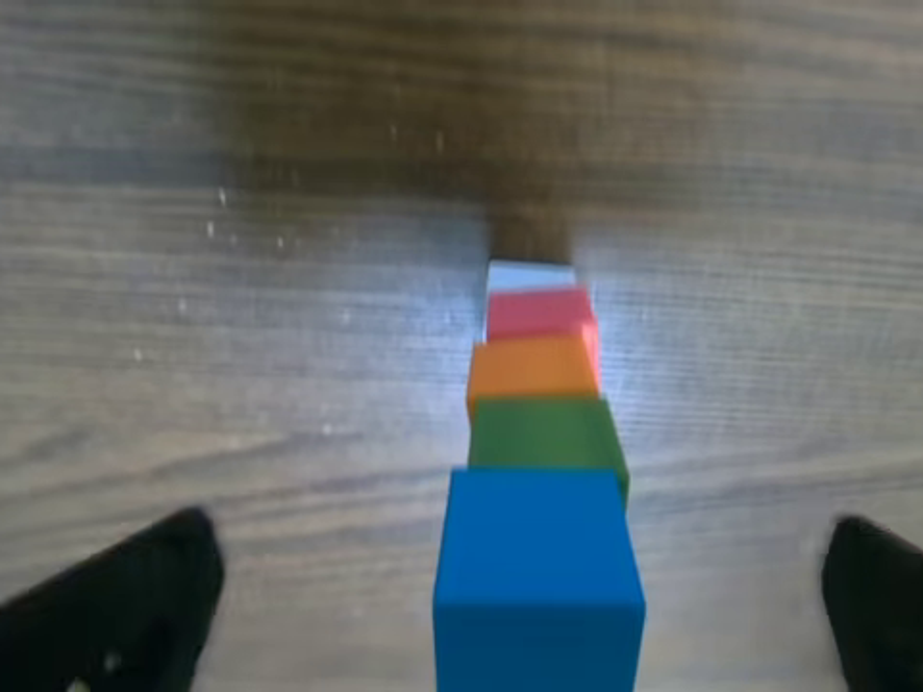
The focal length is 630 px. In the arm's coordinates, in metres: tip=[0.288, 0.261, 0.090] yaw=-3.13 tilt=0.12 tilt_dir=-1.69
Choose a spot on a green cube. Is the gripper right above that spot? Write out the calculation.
Green cube: at (547, 433)
Where the gripper would land: (520, 545)
Error right in the image ~ 0.004 m
Error up in the image ~ 0.011 m
Image right, in the arm's axes = (cos(yaw), sin(yaw)) = (cos(-3.13), sin(-3.13)) = (-1.000, -0.012)
Image up, in the arm's axes = (-sin(yaw), cos(yaw)) = (0.012, -1.000)
Move = error right * image right + error up * image up = 0.004 * (-1.000, -0.012) + 0.011 * (0.012, -1.000) = (-0.004, -0.011) m
Target = tip + move = (0.288, 0.261) + (-0.004, -0.011) = (0.284, 0.250) m
Length of the move = sqrt((-0.004)**2 + (-0.011)**2) = 0.012 m
Lined up (within 0.02 m)? 0.012 < 0.02, so yes
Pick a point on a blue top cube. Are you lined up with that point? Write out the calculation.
Blue top cube: at (541, 575)
Where the gripper would land: (520, 545)
Error right in the image ~ 0.002 m
Error up in the image ~ 0.011 m, after correcting for the viewing angle (in raw pixels, the point is below the landing spot)
Image right, in the arm's axes = (cos(yaw), sin(yaw)) = (cos(-3.13), sin(-3.13)) = (-1.000, -0.012)
Image up, in the arm's axes = (-sin(yaw), cos(yaw)) = (0.012, -1.000)
Move = error right * image right + error up * image up = 0.002 * (-1.000, -0.012) + 0.011 * (0.012, -1.000) = (-0.002, -0.011) m
Target = tip + move = (0.288, 0.261) + (-0.002, -0.011) = (0.286, 0.250) m
Length of the move = sqrt((-0.002)**2 + (-0.011)**2) = 0.011 m
Lined up (within 0.02 m)? 0.011 < 0.02, so yes
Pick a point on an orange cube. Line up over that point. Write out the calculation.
Orange cube: at (531, 366)
Where the gripper would land: (520, 545)
Error right in the image ~ 0.002 m
Error up in the image ~ 0.015 m
Image right, in the arm's axes = (cos(yaw), sin(yaw)) = (cos(-3.13), sin(-3.13)) = (-1.000, -0.012)
Image up, in the arm's axes = (-sin(yaw), cos(yaw)) = (0.012, -1.000)
Move = error right * image right + error up * image up = 0.002 * (-1.000, -0.012) + 0.015 * (0.012, -1.000) = (-0.002, -0.015) m
Target = tip + move = (0.288, 0.261) + (-0.002, -0.015) = (0.286, 0.246) m
Length of the move = sqrt((-0.002)**2 + (-0.015)**2) = 0.015 m
Lined up to begin with (within 0.02 m)? 0.015 < 0.02, so yes
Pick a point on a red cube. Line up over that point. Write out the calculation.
Red cube: at (541, 314)
Where the gripper would land: (520, 545)
Error right in the image ~ 0.004 m
Error up in the image ~ 0.018 m
Image right, in the arm's axes = (cos(yaw), sin(yaw)) = (cos(-3.13), sin(-3.13)) = (-1.000, -0.012)
Image up, in the arm's axes = (-sin(yaw), cos(yaw)) = (0.012, -1.000)
Move = error right * image right + error up * image up = 0.004 * (-1.000, -0.012) + 0.018 * (0.012, -1.000) = (-0.004, -0.018) m
Target = tip + move = (0.288, 0.261) + (-0.004, -0.018) = (0.284, 0.243) m
Length of the move = sqrt((-0.004)**2 + (-0.018)**2) = 0.018 m
Lined up to begin with (within 0.02 m)? 0.018 < 0.02, so yes
